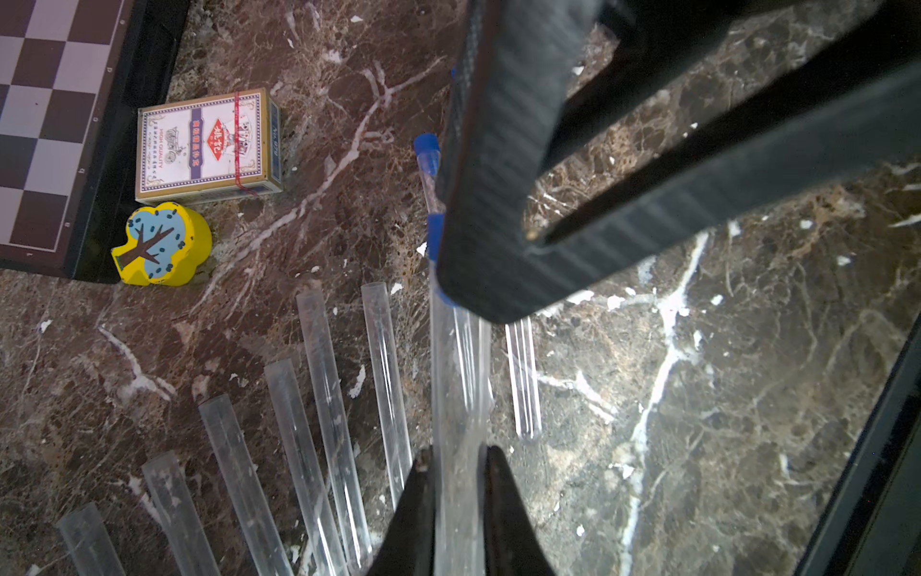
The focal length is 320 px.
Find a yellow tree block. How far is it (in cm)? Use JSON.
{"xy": [168, 246], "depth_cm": 20.3}
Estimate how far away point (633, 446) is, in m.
0.18
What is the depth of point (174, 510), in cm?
19.5
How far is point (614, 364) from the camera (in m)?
0.19
